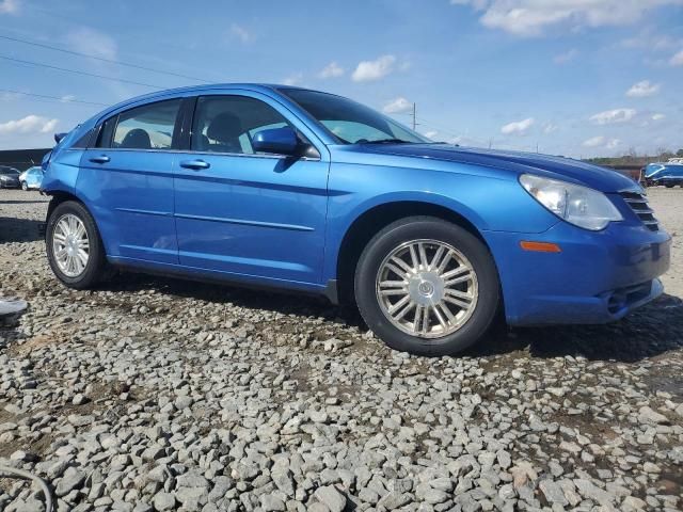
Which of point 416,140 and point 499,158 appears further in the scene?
point 416,140

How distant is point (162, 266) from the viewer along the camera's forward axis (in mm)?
4461

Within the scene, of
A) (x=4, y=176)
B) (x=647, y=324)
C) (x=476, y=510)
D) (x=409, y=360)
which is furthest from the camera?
(x=4, y=176)

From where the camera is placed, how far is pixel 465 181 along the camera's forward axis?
10.7ft

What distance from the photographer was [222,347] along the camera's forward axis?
360 cm

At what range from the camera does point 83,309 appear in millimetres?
4477

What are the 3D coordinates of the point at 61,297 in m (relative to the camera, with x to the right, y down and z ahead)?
(-2.36, 0.35, 4.88)

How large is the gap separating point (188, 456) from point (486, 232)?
192cm

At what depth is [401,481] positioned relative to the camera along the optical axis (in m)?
2.14

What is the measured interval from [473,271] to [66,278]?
3.60 meters

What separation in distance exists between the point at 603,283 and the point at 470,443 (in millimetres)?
1244

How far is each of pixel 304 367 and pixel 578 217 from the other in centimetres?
171

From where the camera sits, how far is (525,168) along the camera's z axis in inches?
128

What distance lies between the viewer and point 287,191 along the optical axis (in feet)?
12.2

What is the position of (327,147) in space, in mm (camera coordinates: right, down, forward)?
(-92, -693, 3695)

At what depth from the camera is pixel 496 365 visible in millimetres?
3271

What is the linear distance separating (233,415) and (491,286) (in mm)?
1564

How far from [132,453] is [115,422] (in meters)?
0.32

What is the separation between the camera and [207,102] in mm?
4359

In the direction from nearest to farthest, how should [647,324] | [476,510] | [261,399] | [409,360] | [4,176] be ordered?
[476,510] → [261,399] → [409,360] → [647,324] → [4,176]

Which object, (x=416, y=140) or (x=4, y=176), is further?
(x=4, y=176)

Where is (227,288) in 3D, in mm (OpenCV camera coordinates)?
(-985, 282, 5008)

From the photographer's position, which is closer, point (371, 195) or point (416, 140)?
point (371, 195)
